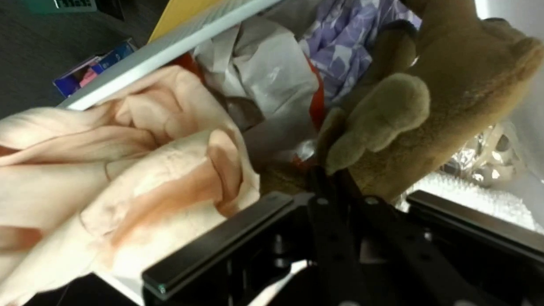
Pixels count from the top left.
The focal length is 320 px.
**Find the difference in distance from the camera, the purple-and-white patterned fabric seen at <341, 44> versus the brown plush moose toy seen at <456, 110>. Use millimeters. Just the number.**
96

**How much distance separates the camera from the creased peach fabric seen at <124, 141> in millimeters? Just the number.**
174

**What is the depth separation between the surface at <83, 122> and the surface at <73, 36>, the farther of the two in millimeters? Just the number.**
904

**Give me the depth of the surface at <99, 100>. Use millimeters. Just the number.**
169

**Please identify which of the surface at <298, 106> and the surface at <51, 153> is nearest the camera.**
surface at <51, 153>

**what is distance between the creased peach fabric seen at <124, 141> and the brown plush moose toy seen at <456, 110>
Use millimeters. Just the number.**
162

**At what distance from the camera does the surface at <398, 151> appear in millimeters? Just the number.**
148

